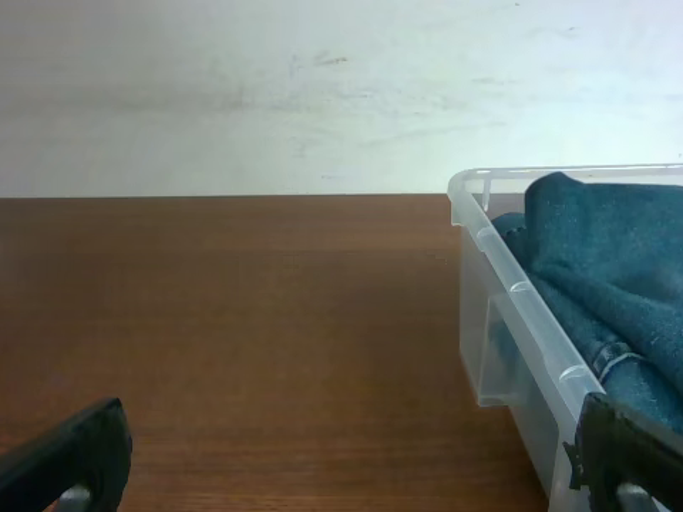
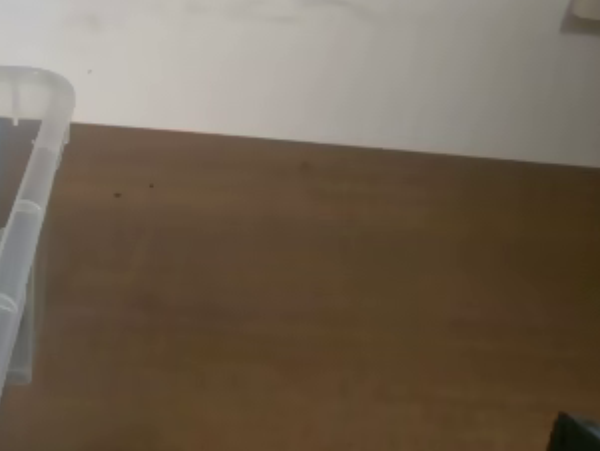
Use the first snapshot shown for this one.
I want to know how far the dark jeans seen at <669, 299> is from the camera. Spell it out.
nineteen centimetres
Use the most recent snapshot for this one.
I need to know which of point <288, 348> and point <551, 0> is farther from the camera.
point <551, 0>
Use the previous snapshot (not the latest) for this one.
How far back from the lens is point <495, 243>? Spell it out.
twenty-three centimetres
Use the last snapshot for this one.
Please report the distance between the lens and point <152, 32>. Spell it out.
fifty-seven centimetres
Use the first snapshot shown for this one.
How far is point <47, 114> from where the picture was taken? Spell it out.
sixty centimetres
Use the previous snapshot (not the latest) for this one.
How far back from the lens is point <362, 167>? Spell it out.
sixty-one centimetres
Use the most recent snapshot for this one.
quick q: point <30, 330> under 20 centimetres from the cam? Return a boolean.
false
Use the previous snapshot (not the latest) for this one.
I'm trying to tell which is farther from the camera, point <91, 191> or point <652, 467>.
point <91, 191>
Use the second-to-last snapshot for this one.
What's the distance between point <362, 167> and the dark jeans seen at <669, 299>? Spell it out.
forty-six centimetres
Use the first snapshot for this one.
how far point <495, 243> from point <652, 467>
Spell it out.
seventeen centimetres
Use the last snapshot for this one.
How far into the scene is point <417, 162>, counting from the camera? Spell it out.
sixty-four centimetres
